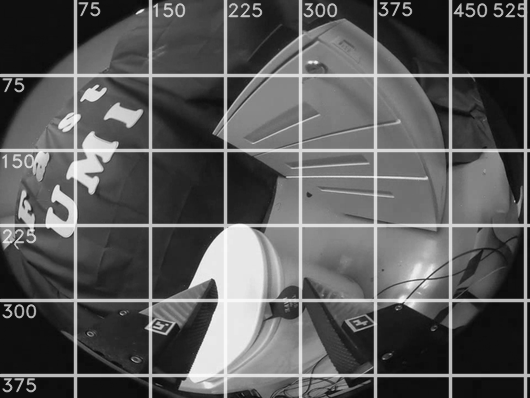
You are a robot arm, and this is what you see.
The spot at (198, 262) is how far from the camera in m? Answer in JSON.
{"value_m": 0.958}
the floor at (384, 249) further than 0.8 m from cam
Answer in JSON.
{"value": false}
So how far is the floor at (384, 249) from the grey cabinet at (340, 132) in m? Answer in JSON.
{"value_m": 0.483}
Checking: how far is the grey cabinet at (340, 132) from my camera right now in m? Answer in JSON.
{"value_m": 0.205}
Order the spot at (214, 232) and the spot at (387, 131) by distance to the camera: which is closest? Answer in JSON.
{"value": "spot at (387, 131)"}
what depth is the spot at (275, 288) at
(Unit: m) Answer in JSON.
{"value_m": 0.211}
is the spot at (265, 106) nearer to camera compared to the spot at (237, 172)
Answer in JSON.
{"value": true}
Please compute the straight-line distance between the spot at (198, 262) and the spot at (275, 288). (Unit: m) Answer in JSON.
{"value_m": 0.901}
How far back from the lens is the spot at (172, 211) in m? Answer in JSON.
{"value_m": 0.924}
